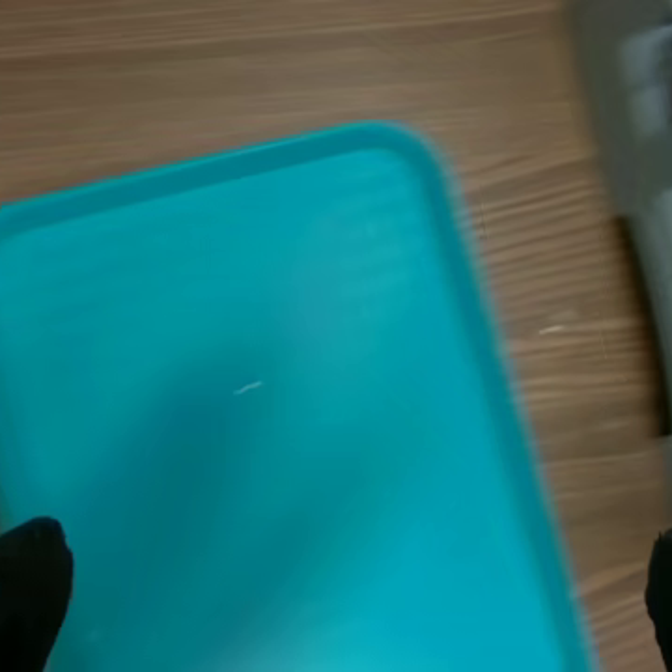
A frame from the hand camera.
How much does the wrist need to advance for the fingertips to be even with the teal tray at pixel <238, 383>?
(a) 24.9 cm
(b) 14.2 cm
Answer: (a)
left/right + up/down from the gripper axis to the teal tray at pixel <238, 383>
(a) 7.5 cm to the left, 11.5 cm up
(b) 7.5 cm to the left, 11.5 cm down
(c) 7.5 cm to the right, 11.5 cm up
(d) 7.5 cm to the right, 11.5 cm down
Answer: (b)
